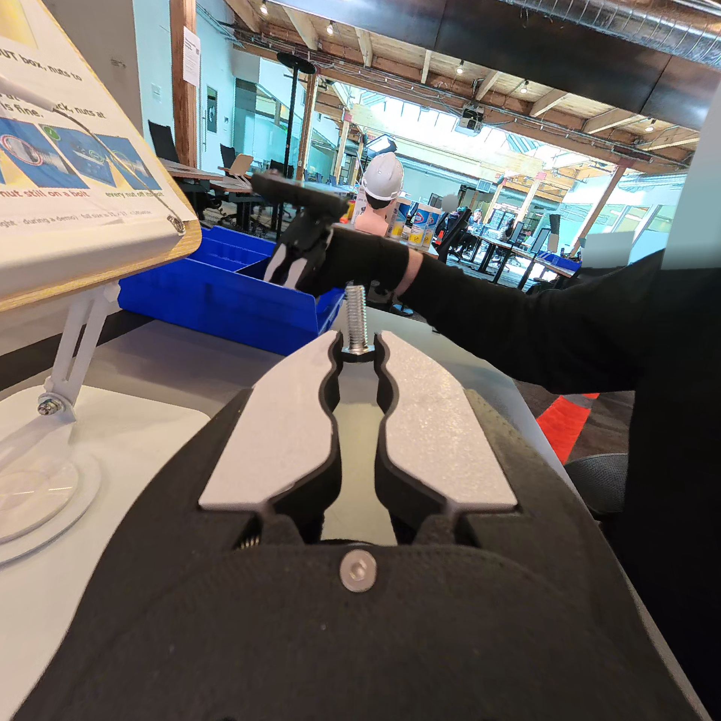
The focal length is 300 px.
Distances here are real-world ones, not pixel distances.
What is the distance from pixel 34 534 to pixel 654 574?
1.506 ft

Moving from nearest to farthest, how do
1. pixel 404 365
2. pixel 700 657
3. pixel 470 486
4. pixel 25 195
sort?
pixel 470 486 → pixel 404 365 → pixel 25 195 → pixel 700 657

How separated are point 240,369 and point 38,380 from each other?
0.178m

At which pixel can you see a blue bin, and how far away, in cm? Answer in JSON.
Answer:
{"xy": [218, 296], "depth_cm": 38.5}

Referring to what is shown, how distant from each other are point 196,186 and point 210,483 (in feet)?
10.006

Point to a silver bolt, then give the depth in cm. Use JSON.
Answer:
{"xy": [356, 320], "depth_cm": 11.7}

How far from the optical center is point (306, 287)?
413mm

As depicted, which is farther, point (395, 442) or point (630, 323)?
point (630, 323)

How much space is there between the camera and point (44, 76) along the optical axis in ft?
0.576

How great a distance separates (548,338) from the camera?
0.456m

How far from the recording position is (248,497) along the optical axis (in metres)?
0.064

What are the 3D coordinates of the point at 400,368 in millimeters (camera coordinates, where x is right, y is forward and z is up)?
(14, 102, -3)

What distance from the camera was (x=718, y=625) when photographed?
0.213 m

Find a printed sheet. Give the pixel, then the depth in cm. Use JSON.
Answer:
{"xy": [78, 163], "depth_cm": 17.3}

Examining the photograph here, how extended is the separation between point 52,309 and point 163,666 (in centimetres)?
51.1

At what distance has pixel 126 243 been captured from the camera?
0.156 m

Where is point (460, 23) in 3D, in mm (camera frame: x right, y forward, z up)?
(1003, 3044, 3392)

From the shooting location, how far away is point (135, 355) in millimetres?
350

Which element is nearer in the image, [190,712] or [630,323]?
[190,712]

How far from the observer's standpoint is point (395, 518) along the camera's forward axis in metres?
0.252
